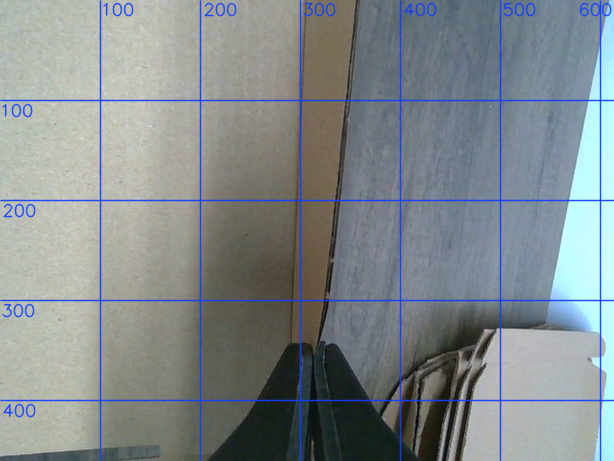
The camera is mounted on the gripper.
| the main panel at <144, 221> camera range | 14.7 cm |
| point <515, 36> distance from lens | 29.8 cm |
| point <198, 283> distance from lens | 16.4 cm |
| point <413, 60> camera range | 22.7 cm |
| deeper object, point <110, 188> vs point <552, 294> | point <552, 294> |
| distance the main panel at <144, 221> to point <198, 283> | 3.6 cm |
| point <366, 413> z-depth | 6.1 cm |
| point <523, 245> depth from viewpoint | 36.7 cm |
